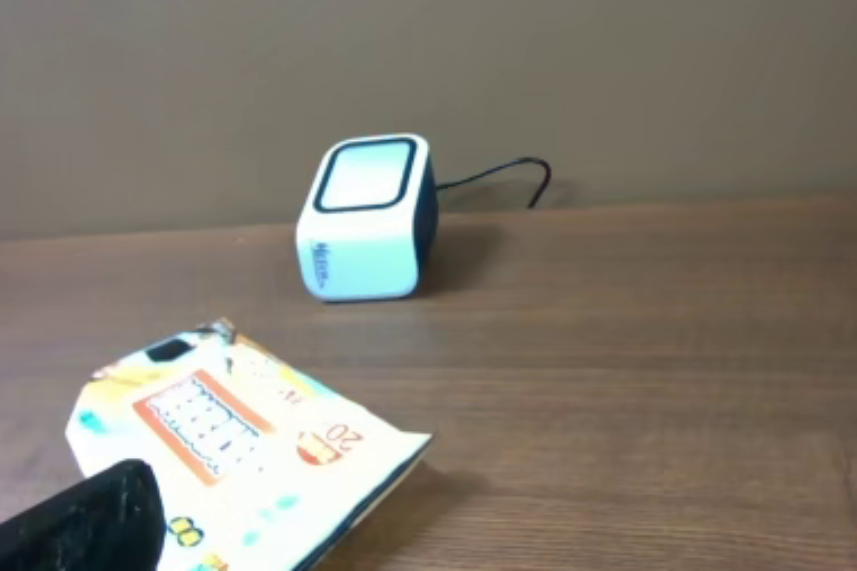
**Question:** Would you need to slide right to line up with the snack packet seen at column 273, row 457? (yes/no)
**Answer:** no

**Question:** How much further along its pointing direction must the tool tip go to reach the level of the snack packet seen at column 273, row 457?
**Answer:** 7.7 inches

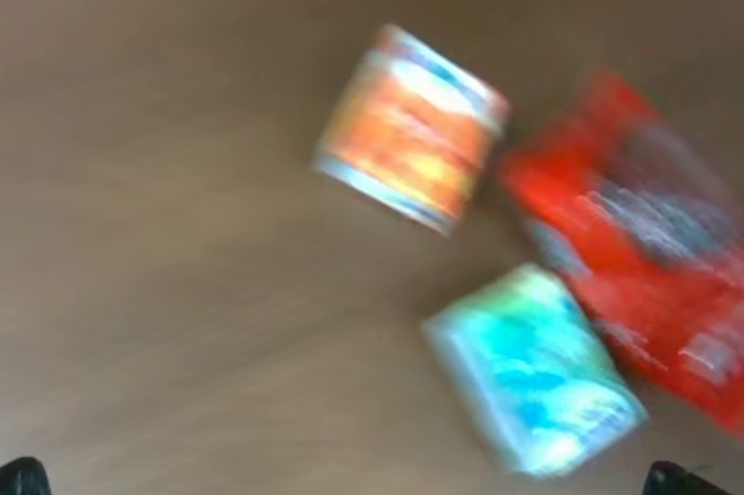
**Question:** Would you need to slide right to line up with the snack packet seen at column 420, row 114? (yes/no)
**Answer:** yes

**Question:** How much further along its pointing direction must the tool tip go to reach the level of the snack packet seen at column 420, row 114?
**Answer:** 8.4 inches

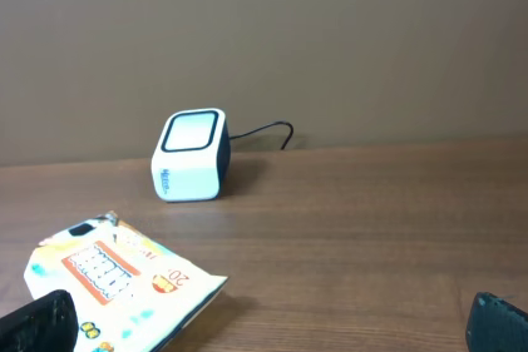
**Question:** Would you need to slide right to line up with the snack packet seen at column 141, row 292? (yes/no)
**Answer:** no

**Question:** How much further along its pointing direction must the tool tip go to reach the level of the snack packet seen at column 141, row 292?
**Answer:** 7.5 inches

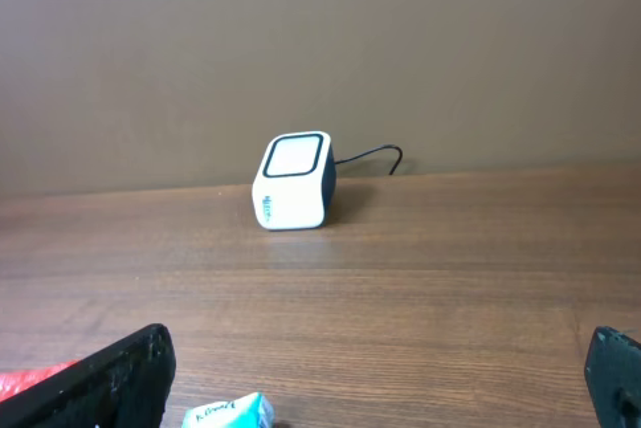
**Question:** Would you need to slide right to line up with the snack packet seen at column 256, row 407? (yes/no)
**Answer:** no

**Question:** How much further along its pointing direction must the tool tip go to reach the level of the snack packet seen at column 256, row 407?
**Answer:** 4.3 inches

